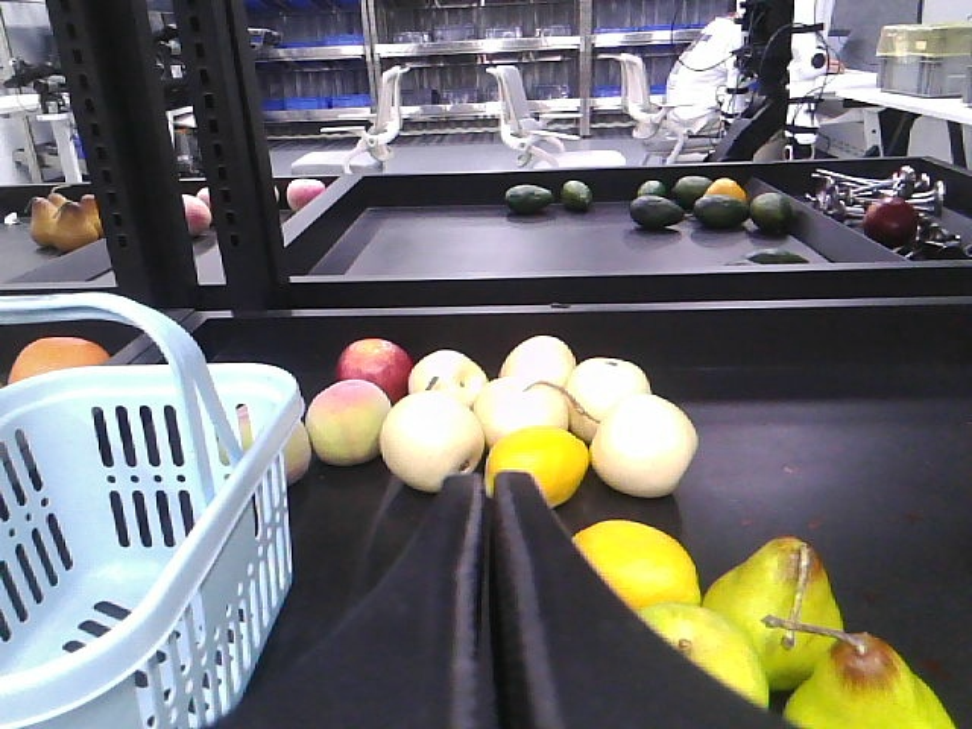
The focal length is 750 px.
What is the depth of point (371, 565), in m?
0.540
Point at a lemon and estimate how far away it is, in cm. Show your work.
Position in the image: (552, 454)
Edges: (489, 453), (584, 472)
Apparent size = √((584 - 489)² + (472 - 453)²) = 97 px
True size ≈ 7.6 cm
Distance from the camera = focal length · true size / apparent size = 750 · 7.6 / 97 = 58.8 cm
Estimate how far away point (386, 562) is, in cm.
54.3
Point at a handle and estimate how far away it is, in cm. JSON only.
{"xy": [49, 307], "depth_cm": 33.6}
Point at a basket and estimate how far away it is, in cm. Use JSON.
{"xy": [146, 570], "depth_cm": 54.0}
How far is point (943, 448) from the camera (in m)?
0.645
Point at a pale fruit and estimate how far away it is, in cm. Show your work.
Position in the image: (646, 441)
Edges: (618, 489), (669, 401)
Apparent size = √((669 - 618)² + (489 - 401)²) = 102 px
True size ≈ 8.0 cm
Distance from the camera = focal length · true size / apparent size = 750 · 8.0 / 102 = 58.8 cm
